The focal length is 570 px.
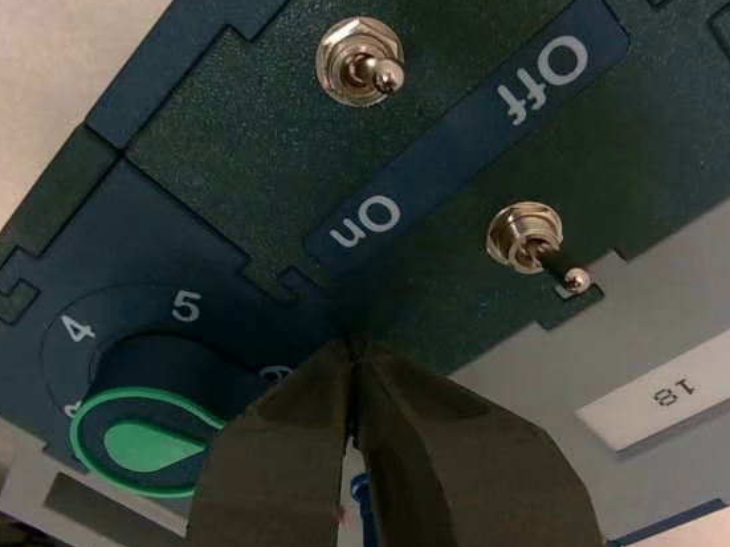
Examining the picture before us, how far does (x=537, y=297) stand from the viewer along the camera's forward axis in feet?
0.46

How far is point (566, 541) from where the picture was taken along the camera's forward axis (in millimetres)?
73

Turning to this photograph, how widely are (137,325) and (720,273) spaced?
0.14 m

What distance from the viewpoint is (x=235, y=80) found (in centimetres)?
10.8

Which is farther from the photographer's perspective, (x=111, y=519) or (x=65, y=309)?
(x=111, y=519)

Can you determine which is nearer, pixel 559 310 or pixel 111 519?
pixel 559 310

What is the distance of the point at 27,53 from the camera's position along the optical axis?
0.605 feet

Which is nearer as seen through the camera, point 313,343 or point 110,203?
point 110,203

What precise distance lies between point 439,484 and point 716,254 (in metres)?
0.10

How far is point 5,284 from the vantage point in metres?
0.13

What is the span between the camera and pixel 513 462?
0.08 meters

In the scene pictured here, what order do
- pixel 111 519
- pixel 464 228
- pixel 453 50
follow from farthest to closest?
pixel 111 519
pixel 464 228
pixel 453 50

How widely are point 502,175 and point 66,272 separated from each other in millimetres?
105

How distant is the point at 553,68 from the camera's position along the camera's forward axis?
108 millimetres

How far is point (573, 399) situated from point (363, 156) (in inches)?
3.67

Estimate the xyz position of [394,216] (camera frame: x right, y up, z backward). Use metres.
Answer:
(0.006, 0.013, -0.126)

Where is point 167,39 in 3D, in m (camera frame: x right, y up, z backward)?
(-0.038, 0.045, -0.103)

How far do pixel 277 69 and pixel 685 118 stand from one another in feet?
0.27

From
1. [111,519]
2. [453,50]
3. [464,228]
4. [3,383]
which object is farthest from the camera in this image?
[111,519]

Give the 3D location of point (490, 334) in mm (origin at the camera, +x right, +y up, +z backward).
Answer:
(31, -15, -147)

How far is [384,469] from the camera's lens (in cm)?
11.3

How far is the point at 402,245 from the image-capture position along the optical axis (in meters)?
0.13

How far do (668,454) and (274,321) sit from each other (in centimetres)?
12.4
